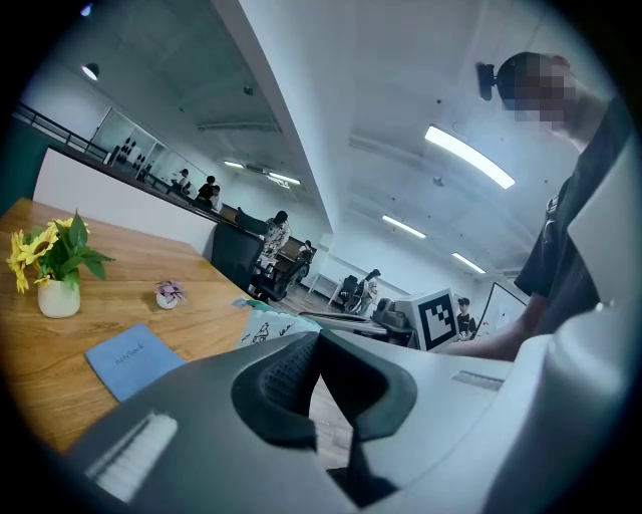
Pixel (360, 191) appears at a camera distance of 13.0 feet.
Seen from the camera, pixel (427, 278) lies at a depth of 14.2 feet.
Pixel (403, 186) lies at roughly 9.8 feet from the camera.
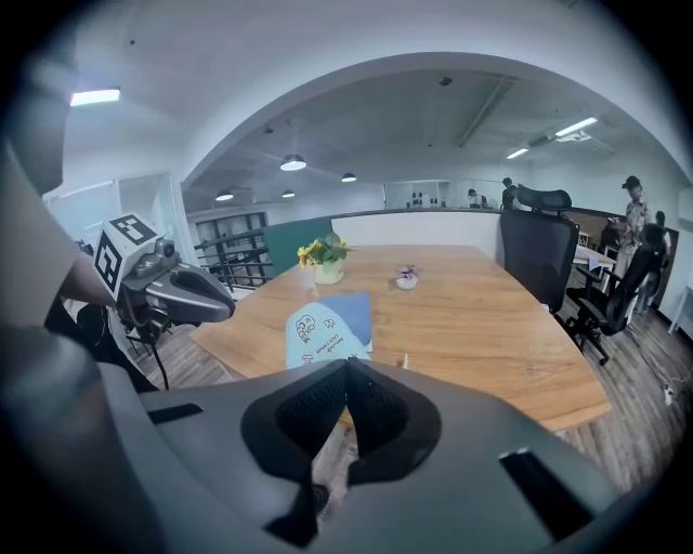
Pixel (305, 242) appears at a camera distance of 4.3 feet.
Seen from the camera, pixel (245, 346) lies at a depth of 1.1 feet.
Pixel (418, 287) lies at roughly 1.6 feet from the camera.
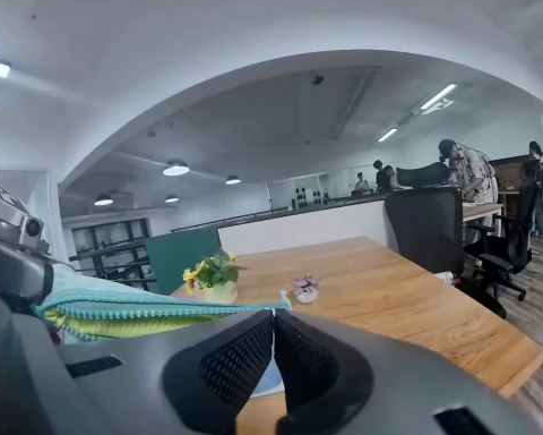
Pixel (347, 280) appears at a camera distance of 1.7 feet.
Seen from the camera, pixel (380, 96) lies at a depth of 10.1 feet.
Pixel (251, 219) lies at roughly 3.7 feet from the camera.
